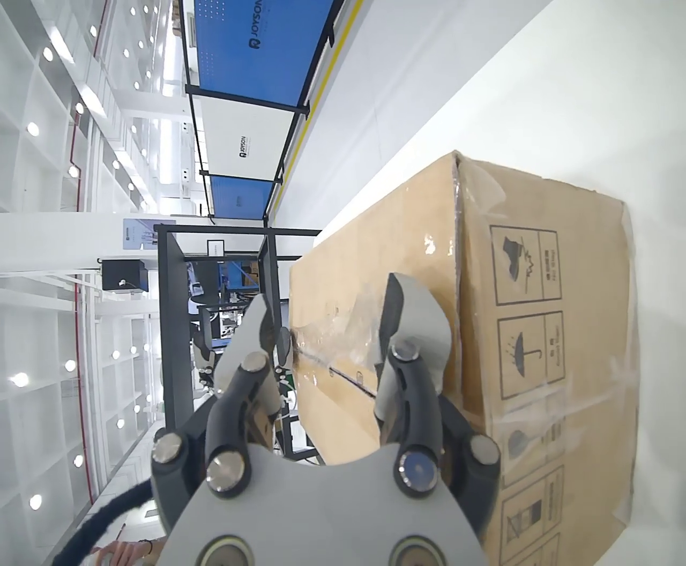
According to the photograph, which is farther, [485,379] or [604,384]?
[604,384]

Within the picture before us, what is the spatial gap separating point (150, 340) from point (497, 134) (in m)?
6.439

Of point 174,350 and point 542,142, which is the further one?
point 174,350

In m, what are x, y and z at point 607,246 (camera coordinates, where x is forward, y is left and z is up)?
(0.130, -0.147, 0.023)

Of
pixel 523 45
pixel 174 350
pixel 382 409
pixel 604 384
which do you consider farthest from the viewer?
pixel 174 350

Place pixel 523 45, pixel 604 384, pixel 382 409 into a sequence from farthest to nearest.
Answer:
pixel 523 45
pixel 604 384
pixel 382 409

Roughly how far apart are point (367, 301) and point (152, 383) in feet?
21.604

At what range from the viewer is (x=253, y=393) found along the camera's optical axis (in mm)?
77

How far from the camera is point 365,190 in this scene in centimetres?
49.6

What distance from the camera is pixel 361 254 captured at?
6.87 inches

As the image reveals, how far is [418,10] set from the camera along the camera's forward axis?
115.2 centimetres

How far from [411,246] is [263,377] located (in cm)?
8.7

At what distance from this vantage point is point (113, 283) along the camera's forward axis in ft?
10.191

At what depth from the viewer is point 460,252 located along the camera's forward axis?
10.0cm

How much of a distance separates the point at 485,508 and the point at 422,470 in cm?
2.2

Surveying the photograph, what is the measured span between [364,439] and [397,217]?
146 millimetres

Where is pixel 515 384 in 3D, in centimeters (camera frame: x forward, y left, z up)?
(9.9, -7.0, -3.8)

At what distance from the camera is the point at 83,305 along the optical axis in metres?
4.185

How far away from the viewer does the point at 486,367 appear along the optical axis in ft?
0.308

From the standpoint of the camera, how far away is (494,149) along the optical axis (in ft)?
0.812

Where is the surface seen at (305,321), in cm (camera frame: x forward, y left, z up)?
(31.5, 3.7, -4.4)

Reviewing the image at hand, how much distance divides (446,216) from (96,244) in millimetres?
4063

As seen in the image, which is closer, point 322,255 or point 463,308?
point 463,308
